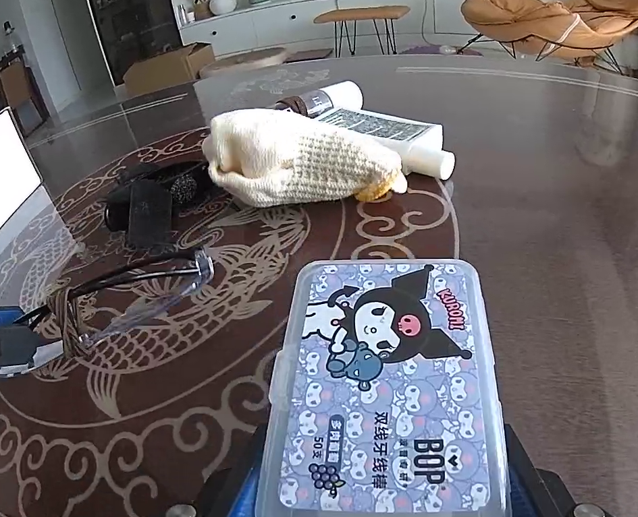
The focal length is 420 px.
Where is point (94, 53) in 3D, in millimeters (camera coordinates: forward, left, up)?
(3660, 2485, 2305)

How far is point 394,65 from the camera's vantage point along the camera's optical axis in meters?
0.424

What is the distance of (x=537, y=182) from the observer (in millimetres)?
219

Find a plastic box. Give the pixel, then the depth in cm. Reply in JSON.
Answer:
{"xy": [384, 402], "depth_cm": 9.4}

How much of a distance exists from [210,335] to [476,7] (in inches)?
74.75

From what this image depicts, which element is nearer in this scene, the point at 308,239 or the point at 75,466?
the point at 75,466

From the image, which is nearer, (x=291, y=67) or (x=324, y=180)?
(x=324, y=180)

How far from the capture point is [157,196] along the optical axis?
23.5 centimetres

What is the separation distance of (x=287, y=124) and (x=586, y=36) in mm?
1682

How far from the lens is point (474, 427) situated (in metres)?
0.085

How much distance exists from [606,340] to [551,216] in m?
0.083

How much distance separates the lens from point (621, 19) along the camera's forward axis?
1.226 metres

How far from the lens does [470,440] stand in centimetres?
8.3

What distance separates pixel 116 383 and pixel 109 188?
0.211 metres

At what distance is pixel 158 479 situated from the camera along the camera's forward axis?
5.00 inches

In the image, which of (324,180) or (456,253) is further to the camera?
(324,180)

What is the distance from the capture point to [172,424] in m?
0.144

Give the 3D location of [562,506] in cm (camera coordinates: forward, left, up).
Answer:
(6.4, -5.0, -5.1)
